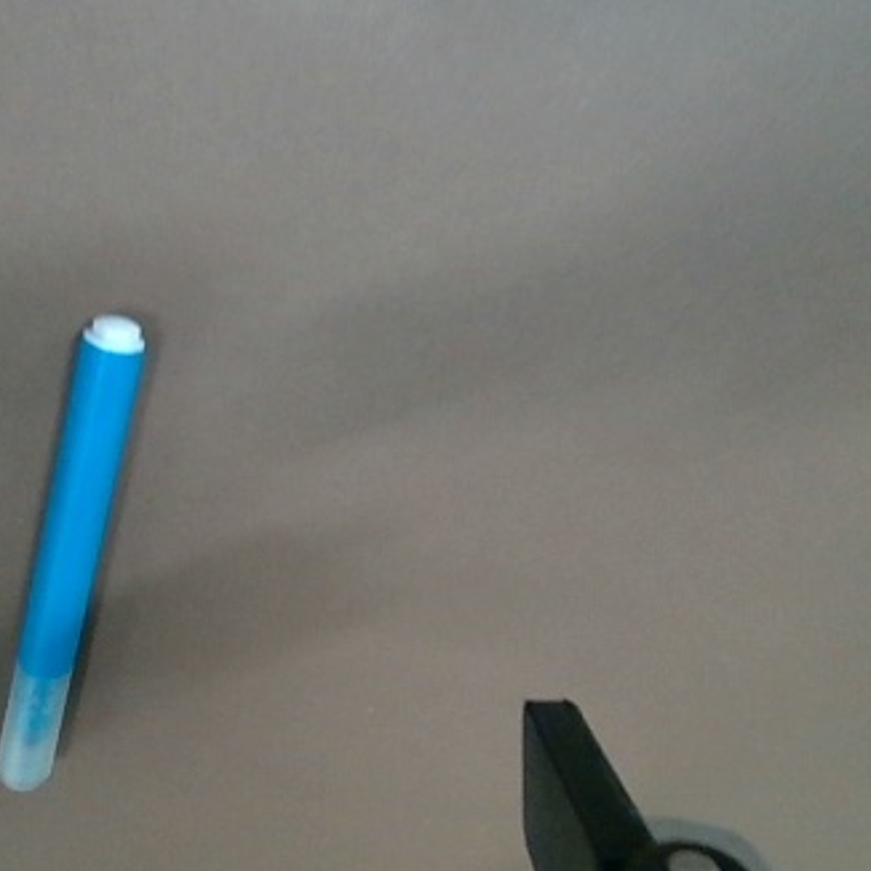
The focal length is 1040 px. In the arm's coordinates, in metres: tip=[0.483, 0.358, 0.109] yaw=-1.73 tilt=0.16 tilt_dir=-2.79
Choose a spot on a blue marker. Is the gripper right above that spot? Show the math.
Blue marker: at (113, 351)
Where the gripper would land: (210, 466)
Error right in the picture ≈ -0.022 m
Error up in the picture ≈ 0.036 m
Picture right, in the arm's axes = (cos(yaw), sin(yaw)) = (cos(-1.73), sin(-1.73)) = (-0.159, -0.987)
Picture up, in the arm's axes = (-sin(yaw), cos(yaw)) = (0.987, -0.159)
Move = error right · picture right + error up · picture up = -0.022 · (-0.159, -0.987) + 0.036 · (0.987, -0.159) = (0.039, 0.016) m
Goal = tip + move = (0.483, 0.358) + (0.039, 0.016) = (0.522, 0.374) m
Length of the move = √(0.039² + 0.016²) = 0.042 m
Lined up (within 0.02 m)? 0.042 ≥ 0.02, so no
